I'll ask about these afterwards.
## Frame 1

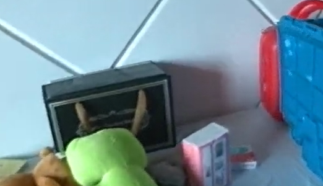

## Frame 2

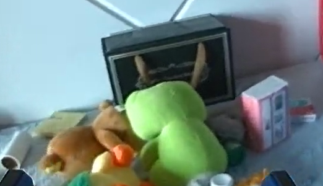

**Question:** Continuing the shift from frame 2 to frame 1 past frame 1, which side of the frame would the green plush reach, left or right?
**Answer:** left

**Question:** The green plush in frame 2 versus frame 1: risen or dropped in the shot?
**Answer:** risen

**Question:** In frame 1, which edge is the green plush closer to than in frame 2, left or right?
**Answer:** left

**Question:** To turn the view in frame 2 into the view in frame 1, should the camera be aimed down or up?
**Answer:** up

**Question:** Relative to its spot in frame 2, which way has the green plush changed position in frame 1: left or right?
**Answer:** left

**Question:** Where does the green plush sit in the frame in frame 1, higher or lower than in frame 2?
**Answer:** lower

